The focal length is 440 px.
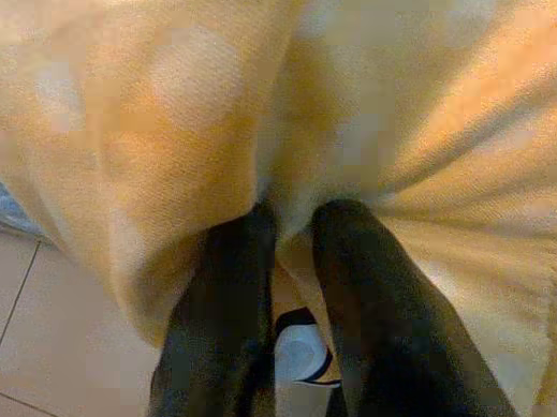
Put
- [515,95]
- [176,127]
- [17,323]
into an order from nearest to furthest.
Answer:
1. [176,127]
2. [515,95]
3. [17,323]

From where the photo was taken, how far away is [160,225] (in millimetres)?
69

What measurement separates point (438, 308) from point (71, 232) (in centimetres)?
6.6

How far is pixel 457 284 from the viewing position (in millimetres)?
104

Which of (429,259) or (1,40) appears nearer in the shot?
(1,40)

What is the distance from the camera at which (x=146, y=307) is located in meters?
0.08

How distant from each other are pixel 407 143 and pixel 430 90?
11 millimetres

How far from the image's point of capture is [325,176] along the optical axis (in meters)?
0.09

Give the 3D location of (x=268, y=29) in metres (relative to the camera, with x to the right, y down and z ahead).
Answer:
(-0.001, -0.024, 0.058)

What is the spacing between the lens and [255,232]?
77 mm

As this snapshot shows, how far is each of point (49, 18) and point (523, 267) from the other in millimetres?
105

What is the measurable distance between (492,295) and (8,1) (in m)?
0.11

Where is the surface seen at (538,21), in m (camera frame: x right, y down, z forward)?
(0.044, -0.032, 0.075)

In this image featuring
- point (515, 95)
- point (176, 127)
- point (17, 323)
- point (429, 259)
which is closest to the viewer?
point (176, 127)

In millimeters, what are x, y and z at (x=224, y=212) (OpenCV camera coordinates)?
(-9, 1, 75)

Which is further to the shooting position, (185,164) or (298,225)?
(298,225)

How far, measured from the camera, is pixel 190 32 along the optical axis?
0.186ft

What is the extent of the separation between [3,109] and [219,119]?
45 mm

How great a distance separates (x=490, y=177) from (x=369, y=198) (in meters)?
0.02

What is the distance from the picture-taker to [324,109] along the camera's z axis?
79mm

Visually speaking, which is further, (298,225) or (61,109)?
(298,225)

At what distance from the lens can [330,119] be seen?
80mm

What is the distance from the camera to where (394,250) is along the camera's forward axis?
2.90 inches
